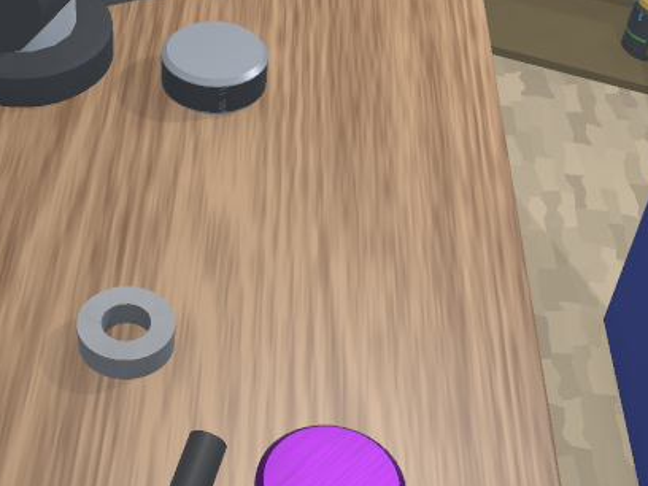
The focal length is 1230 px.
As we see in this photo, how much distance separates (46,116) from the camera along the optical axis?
948 millimetres

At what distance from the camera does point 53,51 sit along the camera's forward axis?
950mm

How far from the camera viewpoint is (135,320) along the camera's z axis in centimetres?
80.2

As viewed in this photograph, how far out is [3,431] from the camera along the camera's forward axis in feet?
2.407

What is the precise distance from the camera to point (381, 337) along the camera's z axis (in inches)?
32.21

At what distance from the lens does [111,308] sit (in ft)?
2.589

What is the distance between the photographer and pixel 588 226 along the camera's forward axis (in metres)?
1.931
